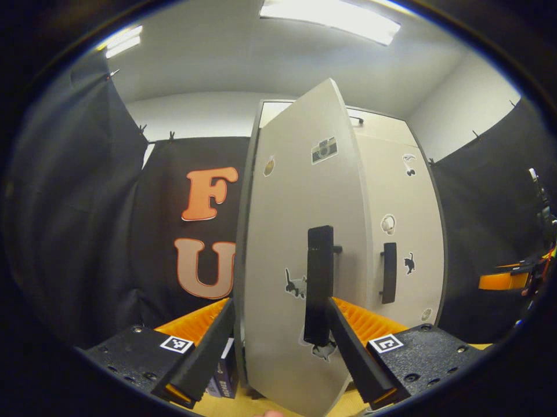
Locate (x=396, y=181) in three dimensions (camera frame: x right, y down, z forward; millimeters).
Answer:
(299, -79, 399)

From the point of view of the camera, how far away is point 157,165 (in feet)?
2.71

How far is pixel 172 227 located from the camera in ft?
2.40

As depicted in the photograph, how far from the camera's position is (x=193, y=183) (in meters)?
0.83

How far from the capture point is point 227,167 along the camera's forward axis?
88.7cm

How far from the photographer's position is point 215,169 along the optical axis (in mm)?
876

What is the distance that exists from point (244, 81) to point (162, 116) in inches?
53.22

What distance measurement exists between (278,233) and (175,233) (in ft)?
2.08

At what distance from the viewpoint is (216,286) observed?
678mm

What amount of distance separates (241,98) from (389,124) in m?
2.40

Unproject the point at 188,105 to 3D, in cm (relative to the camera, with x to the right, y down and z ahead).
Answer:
(-134.7, -176.2, 212.8)

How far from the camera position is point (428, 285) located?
30.3 cm

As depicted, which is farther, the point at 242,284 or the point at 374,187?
the point at 374,187

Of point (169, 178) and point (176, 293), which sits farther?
point (169, 178)

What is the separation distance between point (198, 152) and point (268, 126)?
64.3cm

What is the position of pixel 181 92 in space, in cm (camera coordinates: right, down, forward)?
(-163.9, -223.3, 221.2)

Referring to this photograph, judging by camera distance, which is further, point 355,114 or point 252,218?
point 355,114

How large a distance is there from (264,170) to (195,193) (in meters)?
0.56

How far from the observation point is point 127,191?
63.0 centimetres

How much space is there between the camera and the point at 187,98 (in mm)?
2172

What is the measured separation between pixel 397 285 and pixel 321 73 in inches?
102.37

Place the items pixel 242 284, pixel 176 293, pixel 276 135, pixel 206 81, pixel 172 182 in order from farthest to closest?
pixel 206 81
pixel 172 182
pixel 176 293
pixel 276 135
pixel 242 284

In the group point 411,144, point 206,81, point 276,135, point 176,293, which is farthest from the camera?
point 206,81
